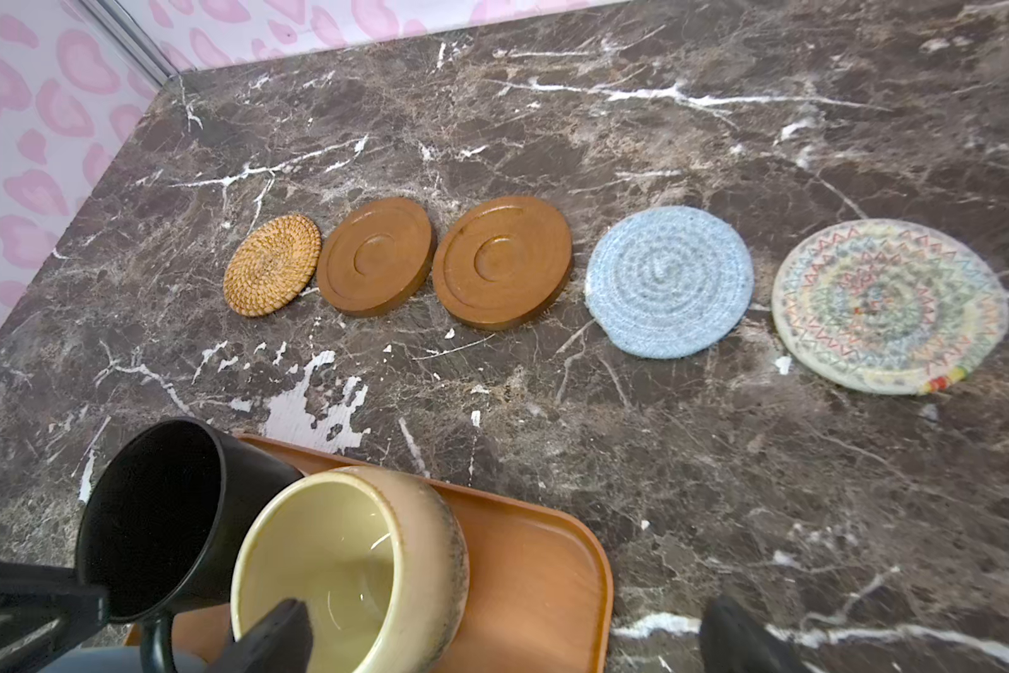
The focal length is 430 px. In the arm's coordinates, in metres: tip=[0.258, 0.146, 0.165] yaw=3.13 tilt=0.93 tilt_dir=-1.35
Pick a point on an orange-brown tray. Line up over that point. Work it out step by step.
Orange-brown tray: pixel (529, 591)
Spot straight below the gripper: (581, 600)
Error right in the picture: about -0.029 m
Error up in the picture: about 0.005 m
Picture right, in the arm's axes = (cos(yaw), sin(yaw)) = (cos(3.13), sin(3.13)) = (-1.000, 0.012)
Picture up, in the arm's axes = (-sin(yaw), cos(yaw)) = (-0.012, -1.000)
Move = error right * picture right + error up * picture up = -0.029 * (-1.000, 0.012) + 0.005 * (-0.012, -1.000) = (0.029, -0.005) m
Target = tip + move = (0.258, 0.146) + (0.029, -0.005) = (0.287, 0.141) m
Distance to move = sqrt(0.029^2 + (-0.005)^2) = 0.029 m
Already lined up (within 0.02 m)? 0.029 >= 0.02, so no
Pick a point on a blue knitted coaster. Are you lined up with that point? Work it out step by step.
Blue knitted coaster: pixel (669, 283)
Spot straight below the gripper: (581, 600)
Error right in the picture: about 0.072 m
Error up in the picture: about 0.174 m
Picture right, in the arm's axes = (cos(yaw), sin(yaw)) = (cos(3.13), sin(3.13)) = (-1.000, 0.012)
Picture up, in the arm's axes = (-sin(yaw), cos(yaw)) = (-0.012, -1.000)
Move = error right * picture right + error up * picture up = 0.072 * (-1.000, 0.012) + 0.174 * (-0.012, -1.000) = (-0.074, -0.173) m
Target = tip + move = (0.258, 0.146) + (-0.074, -0.173) = (0.184, -0.027) m
Distance to move = sqrt((-0.074)^2 + (-0.173)^2) = 0.188 m
Lined up (within 0.02 m)? 0.188 >= 0.02, so no
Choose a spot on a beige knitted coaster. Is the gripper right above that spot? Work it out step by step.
Beige knitted coaster: pixel (890, 305)
Spot straight below the gripper: (581, 600)
Error right in the picture: about 0.183 m
Error up in the picture: about 0.137 m
Picture right, in the arm's axes = (cos(yaw), sin(yaw)) = (cos(3.13), sin(3.13)) = (-1.000, 0.012)
Picture up, in the arm's axes = (-sin(yaw), cos(yaw)) = (-0.012, -1.000)
Move = error right * picture right + error up * picture up = 0.183 * (-1.000, 0.012) + 0.137 * (-0.012, -1.000) = (-0.185, -0.135) m
Target = tip + move = (0.258, 0.146) + (-0.185, -0.135) = (0.073, 0.011) m
Distance to move = sqrt((-0.185)^2 + (-0.135)^2) = 0.229 m
Lined up (within 0.02 m)? 0.229 >= 0.02, so no
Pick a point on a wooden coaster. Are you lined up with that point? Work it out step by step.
Wooden coaster: pixel (375, 258)
Spot straight below the gripper: (581, 600)
Error right in the picture: about -0.153 m
Error up in the picture: about 0.246 m
Picture right, in the arm's axes = (cos(yaw), sin(yaw)) = (cos(3.13), sin(3.13)) = (-1.000, 0.012)
Picture up, in the arm's axes = (-sin(yaw), cos(yaw)) = (-0.012, -1.000)
Move = error right * picture right + error up * picture up = -0.153 * (-1.000, 0.012) + 0.246 * (-0.012, -1.000) = (0.150, -0.248) m
Target = tip + move = (0.258, 0.146) + (0.150, -0.248) = (0.408, -0.102) m
Distance to move = sqrt(0.150^2 + (-0.248)^2) = 0.290 m
Lined up (within 0.02 m)? 0.290 >= 0.02, so no
